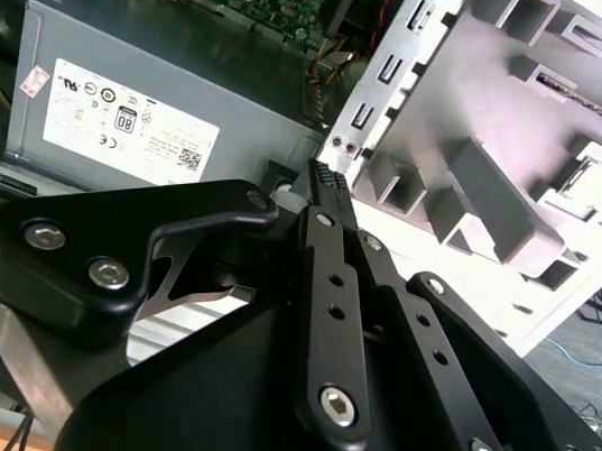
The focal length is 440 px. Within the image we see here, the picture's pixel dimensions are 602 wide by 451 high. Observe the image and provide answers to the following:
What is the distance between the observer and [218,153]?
215 mm

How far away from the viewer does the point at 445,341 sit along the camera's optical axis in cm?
9.1

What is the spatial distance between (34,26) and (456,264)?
0.400 m

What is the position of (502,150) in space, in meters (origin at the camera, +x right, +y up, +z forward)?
(0.170, 0.063, 0.376)

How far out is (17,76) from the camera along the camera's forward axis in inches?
7.67

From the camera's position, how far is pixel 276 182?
0.694 ft

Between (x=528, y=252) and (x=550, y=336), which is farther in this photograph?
(x=550, y=336)

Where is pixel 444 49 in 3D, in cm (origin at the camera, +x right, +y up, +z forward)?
(10.8, 13.2, 33.4)

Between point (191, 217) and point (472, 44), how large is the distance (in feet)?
1.016

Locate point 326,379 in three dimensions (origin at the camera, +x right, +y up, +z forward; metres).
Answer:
(0.004, -0.023, 0.067)

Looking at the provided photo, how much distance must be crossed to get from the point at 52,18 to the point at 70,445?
19.0 cm

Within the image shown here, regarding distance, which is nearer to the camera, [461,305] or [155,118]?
[461,305]

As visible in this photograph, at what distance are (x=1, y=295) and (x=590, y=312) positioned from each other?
1936mm

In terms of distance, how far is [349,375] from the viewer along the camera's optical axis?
70mm

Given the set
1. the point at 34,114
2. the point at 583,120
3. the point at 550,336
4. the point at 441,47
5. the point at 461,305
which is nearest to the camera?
the point at 461,305

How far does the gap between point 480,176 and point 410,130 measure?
6.8 centimetres

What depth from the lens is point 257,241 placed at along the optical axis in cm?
11.3

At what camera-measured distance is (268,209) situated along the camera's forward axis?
0.115 m

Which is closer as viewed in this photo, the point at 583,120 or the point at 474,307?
the point at 583,120

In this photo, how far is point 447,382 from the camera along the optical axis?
78mm

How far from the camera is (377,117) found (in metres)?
0.189

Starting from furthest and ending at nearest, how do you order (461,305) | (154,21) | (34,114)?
(154,21) → (34,114) → (461,305)

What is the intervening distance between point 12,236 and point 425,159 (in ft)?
1.153
